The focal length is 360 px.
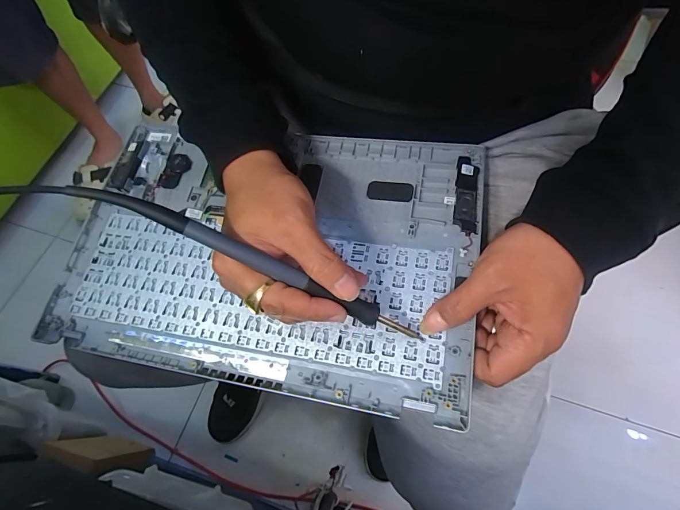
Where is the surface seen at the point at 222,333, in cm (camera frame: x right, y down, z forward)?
(-9.6, 6.4, 29.7)

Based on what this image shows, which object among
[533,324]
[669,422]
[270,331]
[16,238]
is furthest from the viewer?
[16,238]

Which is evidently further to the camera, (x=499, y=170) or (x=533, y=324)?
(x=499, y=170)

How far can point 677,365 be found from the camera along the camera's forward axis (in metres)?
0.918

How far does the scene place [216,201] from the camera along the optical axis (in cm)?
34.8

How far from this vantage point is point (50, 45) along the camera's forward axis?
35.18 inches

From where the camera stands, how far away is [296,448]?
2.659 ft

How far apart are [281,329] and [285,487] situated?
65.8cm

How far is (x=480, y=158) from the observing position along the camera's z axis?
324 millimetres

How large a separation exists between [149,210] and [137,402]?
81.1cm

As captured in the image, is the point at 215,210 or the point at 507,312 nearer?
the point at 507,312

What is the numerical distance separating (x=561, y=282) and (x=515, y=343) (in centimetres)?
4.9

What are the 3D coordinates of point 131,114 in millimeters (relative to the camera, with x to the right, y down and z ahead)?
(-717, -485, 1255)

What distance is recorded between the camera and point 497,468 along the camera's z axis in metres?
0.285

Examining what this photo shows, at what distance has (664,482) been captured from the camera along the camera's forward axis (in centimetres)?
82.4

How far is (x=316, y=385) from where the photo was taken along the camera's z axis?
0.268m

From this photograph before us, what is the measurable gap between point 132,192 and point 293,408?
2.093ft

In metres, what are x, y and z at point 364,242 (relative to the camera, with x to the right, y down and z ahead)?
(0.021, -0.010, 0.309)

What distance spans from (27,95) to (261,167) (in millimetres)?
1380

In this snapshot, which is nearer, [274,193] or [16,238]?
[274,193]

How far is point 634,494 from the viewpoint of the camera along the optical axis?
0.825 m

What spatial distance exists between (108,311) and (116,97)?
125.5cm

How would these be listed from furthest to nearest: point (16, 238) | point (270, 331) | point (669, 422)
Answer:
point (16, 238)
point (669, 422)
point (270, 331)
